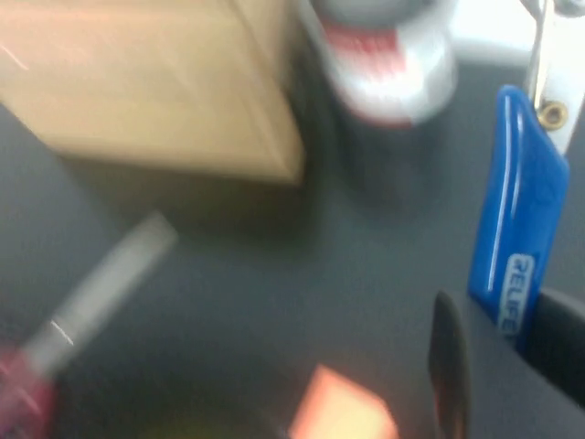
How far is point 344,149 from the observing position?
1.269ft

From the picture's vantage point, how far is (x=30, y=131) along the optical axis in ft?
1.435

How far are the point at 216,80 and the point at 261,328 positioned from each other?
147 millimetres

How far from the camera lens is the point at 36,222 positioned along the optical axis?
0.393 meters

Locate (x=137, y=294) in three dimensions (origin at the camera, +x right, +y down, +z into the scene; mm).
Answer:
(-94, 45, 354)

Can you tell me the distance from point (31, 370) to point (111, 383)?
49 mm

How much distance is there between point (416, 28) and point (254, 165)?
13.2cm

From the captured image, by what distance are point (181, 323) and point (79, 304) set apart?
70 millimetres

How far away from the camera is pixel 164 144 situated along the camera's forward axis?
37.2 centimetres

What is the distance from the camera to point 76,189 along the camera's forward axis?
402 mm

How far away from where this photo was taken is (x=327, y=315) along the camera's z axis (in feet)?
1.084

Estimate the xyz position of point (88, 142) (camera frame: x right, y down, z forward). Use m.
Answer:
(-0.141, -0.060, 0.396)

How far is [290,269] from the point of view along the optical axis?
1.143 ft

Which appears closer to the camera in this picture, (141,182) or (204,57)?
(204,57)

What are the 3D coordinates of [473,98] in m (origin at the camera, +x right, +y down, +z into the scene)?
(0.135, -0.091, 0.395)

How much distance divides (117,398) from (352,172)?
8.11 inches

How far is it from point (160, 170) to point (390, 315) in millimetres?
194

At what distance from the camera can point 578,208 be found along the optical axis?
34.5cm

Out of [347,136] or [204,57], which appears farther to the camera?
[347,136]

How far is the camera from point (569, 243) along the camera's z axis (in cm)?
33.5
